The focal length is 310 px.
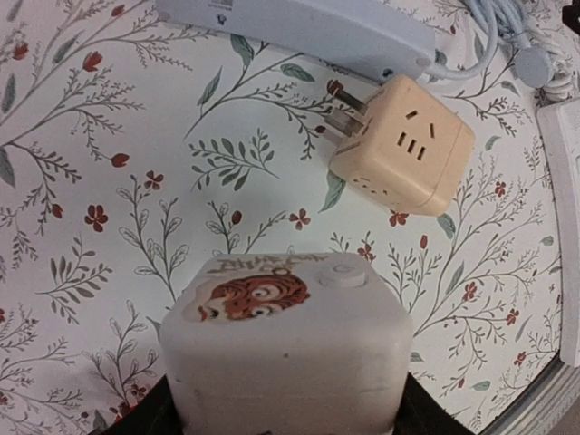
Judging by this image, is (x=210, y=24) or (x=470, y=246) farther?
(x=470, y=246)

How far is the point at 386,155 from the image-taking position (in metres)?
0.14

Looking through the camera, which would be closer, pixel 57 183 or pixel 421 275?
pixel 57 183

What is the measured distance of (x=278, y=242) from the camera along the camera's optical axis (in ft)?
0.62

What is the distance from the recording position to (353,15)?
0.463 feet

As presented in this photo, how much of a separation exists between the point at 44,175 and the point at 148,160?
0.256ft

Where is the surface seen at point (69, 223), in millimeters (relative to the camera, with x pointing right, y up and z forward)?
(-141, -7, 166)

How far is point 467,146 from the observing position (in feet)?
0.47

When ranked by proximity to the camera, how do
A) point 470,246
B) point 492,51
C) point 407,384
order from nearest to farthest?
1. point 407,384
2. point 492,51
3. point 470,246

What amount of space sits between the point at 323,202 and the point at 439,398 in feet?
0.67

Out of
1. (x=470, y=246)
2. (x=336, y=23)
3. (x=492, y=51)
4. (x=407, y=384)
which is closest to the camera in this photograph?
(x=407, y=384)

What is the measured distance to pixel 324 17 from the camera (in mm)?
143

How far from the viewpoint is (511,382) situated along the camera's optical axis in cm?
23.5

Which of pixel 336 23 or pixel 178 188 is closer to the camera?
pixel 336 23

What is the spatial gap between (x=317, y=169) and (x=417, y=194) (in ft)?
0.22

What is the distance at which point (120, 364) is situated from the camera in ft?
0.58

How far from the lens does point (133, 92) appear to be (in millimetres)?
169

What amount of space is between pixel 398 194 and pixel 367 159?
28 millimetres

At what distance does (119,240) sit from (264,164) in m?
0.10

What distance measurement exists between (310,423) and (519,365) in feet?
1.04

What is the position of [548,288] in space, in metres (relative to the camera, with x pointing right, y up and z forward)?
(0.271, -0.078, 0.235)

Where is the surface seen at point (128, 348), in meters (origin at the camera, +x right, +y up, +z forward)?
(-0.107, -0.091, 0.176)

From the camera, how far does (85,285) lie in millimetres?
170
